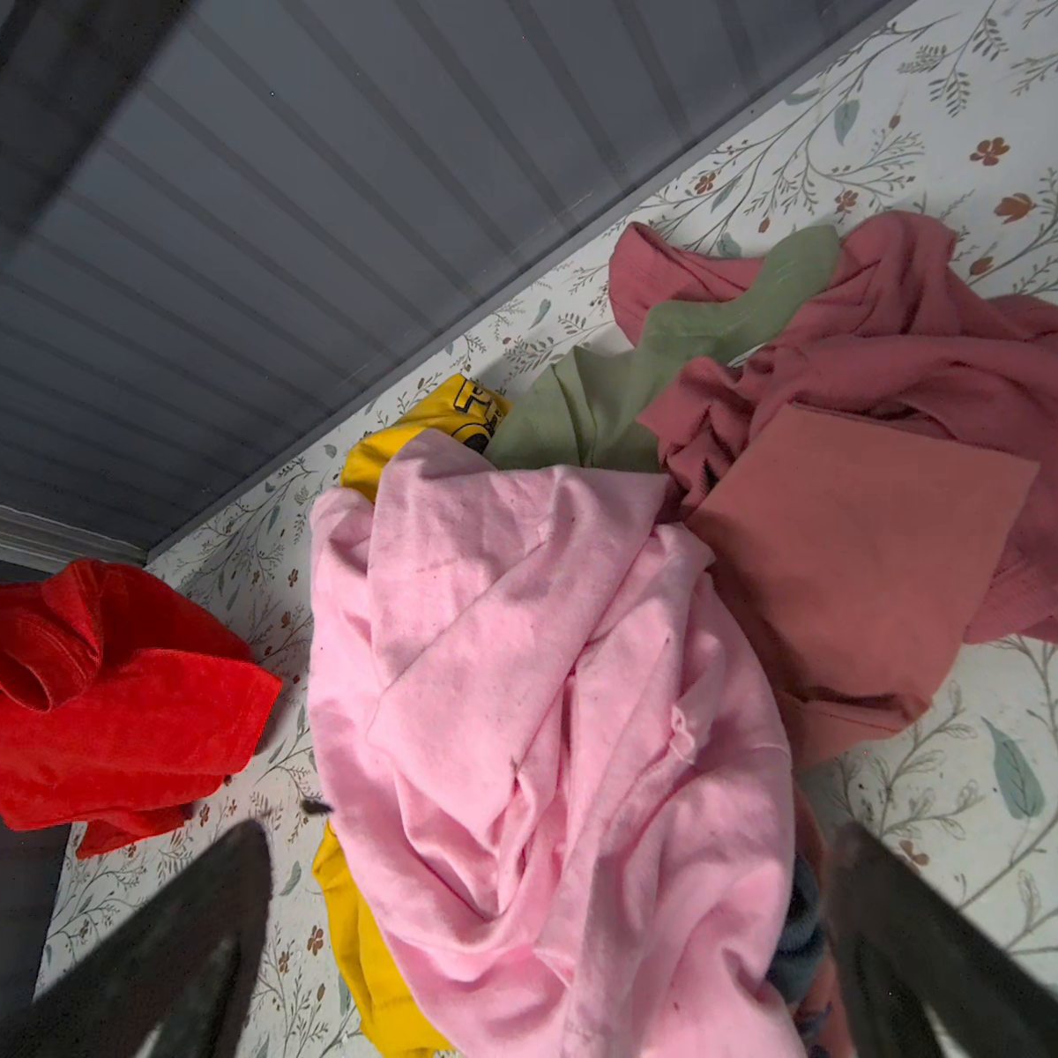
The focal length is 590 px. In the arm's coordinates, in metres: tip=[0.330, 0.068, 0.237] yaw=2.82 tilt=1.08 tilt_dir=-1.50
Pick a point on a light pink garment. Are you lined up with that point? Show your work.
Light pink garment: pixel (553, 758)
Spot straight below the gripper: (774, 850)
Offset right in the picture ≈ -0.079 m
Offset up in the picture ≈ 0.031 m
Picture right, in the arm's axes = (cos(yaw), sin(yaw)) = (cos(2.82), sin(2.82)) = (-0.949, 0.316)
Picture up, in the arm's axes = (-sin(yaw), cos(yaw)) = (-0.316, -0.949)
Move = offset right × picture right + offset up × picture up = -0.079 × (-0.949, 0.316) + 0.031 × (-0.316, -0.949) = (0.065, -0.054) m
New position = tip + move = (0.330, 0.068) + (0.065, -0.054) = (0.395, 0.014) m
Distance to move = √(0.065² + (-0.054)²) = 0.085 m
Lined up (within 0.02 m)? 0.085 ≥ 0.02, so no
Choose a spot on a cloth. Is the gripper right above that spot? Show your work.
Cloth: pixel (570, 424)
Spot straight below the gripper: (774, 850)
Offset right in the picture ≈ -0.096 m
Offset up in the picture ≈ 0.218 m
Picture right, in the arm's axes = (cos(yaw), sin(yaw)) = (cos(2.82), sin(2.82)) = (-0.949, 0.316)
Picture up, in the arm's axes = (-sin(yaw), cos(yaw)) = (-0.316, -0.949)
Move = offset right × picture right + offset up × picture up = -0.096 × (-0.949, 0.316) + 0.218 × (-0.316, -0.949) = (0.022, -0.237) m
New position = tip + move = (0.330, 0.068) + (0.022, -0.237) = (0.352, -0.169) m
Distance to move = √(0.022² + (-0.237)²) = 0.238 m
Lined up (within 0.02 m)? 0.238 ≥ 0.02, so no
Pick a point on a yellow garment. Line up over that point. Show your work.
Yellow garment: pixel (458, 409)
Spot straight below the gripper: (774, 850)
Offset right in the picture ≈ -0.166 m
Offset up in the picture ≈ 0.243 m
Picture right, in the arm's axes = (cos(yaw), sin(yaw)) = (cos(2.82), sin(2.82)) = (-0.949, 0.316)
Picture up, in the arm's axes = (-sin(yaw), cos(yaw)) = (-0.316, -0.949)
Move = offset right × picture right + offset up × picture up = -0.166 × (-0.949, 0.316) + 0.243 × (-0.316, -0.949) = (0.081, -0.283) m
New position = tip + move = (0.330, 0.068) + (0.081, -0.283) = (0.411, -0.215) m
Distance to move = √(0.081² + (-0.283)²) = 0.294 m
Already lined up (within 0.02 m)? 0.294 ≥ 0.02, so no
